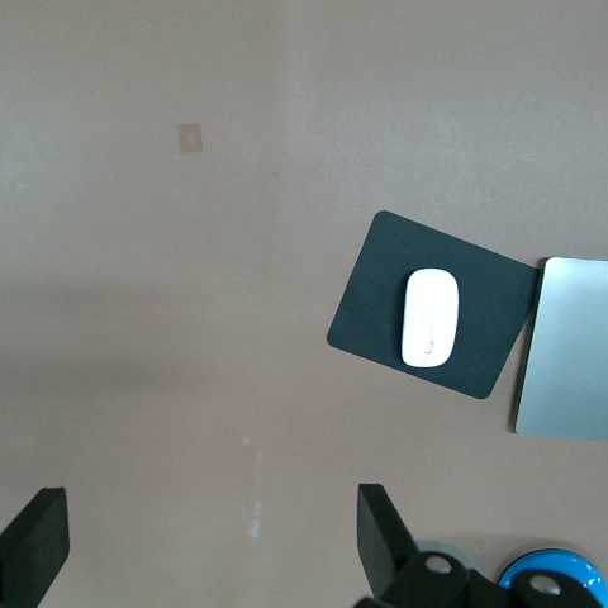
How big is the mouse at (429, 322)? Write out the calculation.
True size ≈ 11.0 cm
Edge pixels: (426, 366), (434, 269)
Size in pixels = √((434 - 426)² + (366 - 269)²) = 97 px
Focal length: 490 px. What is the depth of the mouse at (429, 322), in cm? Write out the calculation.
Depth = focal length × true size / size in pixels = 490 × 11.0 / 97 = 55.6 cm
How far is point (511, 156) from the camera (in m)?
0.525
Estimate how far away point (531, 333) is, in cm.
55.9
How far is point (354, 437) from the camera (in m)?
0.588
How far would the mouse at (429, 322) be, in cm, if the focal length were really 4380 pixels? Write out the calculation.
Depth = focal length × true size / size in pixels = 4380 × 11.0 / 97 = 496.7 cm
